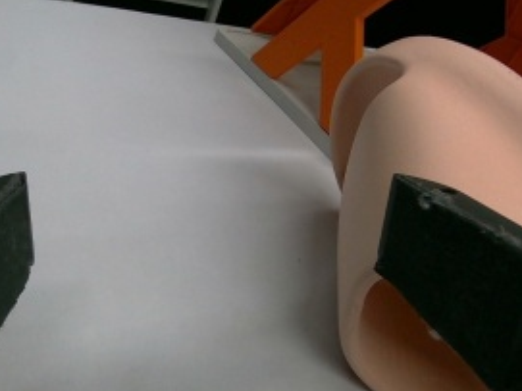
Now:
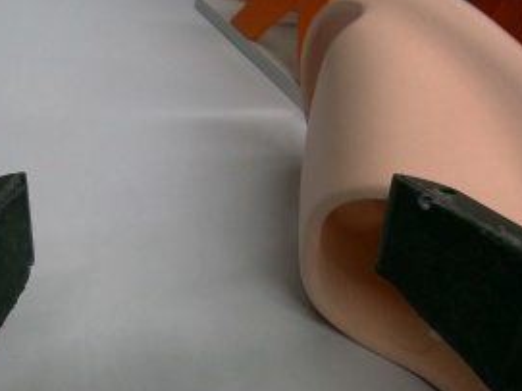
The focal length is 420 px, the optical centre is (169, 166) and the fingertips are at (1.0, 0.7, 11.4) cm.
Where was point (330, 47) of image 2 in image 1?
[370, 104]
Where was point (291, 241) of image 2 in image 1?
[323, 295]
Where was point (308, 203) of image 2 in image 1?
[349, 259]
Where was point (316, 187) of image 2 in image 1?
[359, 245]
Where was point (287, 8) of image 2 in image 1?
[312, 50]
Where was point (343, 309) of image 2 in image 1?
[382, 374]
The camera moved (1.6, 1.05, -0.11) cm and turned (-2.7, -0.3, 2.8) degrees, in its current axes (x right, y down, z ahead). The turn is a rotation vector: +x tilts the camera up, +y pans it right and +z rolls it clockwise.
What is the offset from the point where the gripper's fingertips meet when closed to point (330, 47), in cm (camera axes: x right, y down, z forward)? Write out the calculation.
Same point in image 1: (370, 104)
Lens distortion: small
Corrected for the turn = (370, 104) rotated by (2.7, 0.3, -2.8) degrees = (371, 73)
Shift in x = 371 - 330 = 41 px
Pixels from centre = 371 - 169 = 202 px
Depth = (focal length × move right - pixels from centre × move ahead) / shift = (420 × 1.6 - 202 × (-0.11)) / 41 = (672 - (-22.22)) / 41 = 694.22 / 41 = 16.9 cm
Right of the camera = (x - centre x) × depth / focal length = (330 - 169) × 16.9 / 420 = 6.5 cm
Down from the camera = (y - centre y) × depth / focal length = (47 - 166) × 16.9 / 420 = -4.8 cm
From the fingertips = (right, down, depth) - fingertips = (6.5, -4.8, 16.9) - (1.0, 0.7, 11.4) = (5.5, -5.5, 5.5) cm
Between the fingers? no
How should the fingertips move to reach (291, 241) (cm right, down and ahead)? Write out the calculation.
Same point in image 1: (323, 295)
Lens distortion: small
Corrected for the turn = (323, 295) rotated by (2.7, 0.3, -2.8) degrees = (329, 266)
Shift in x = 329 - 291 = 38 px
Pixels from centre = 329 - 169 = 160 px
Depth = (focal length × move right - pixels from centre × move ahead) / shift = (420 × 1.6 - 160 × (-0.11)) / 38 = (672 - (-17.6)) / 38 = 689.6 / 38 = 18.1 cm
Right of the camera = (x - centre x) × depth / focal length = (291 - 169) × 18.1 / 420 = 5.3 cm
Down from the camera = (y - centre y) × depth / focal length = (241 - 166) × 18.1 / 420 = 3.2 cm
From the fingertips = (right, down, depth) - fingertips = (5.3, 3.2, 18.1) - (1.0, 0.7, 11.4) = (4.3, 2.5, 6.7) cm
Between the fingers? no
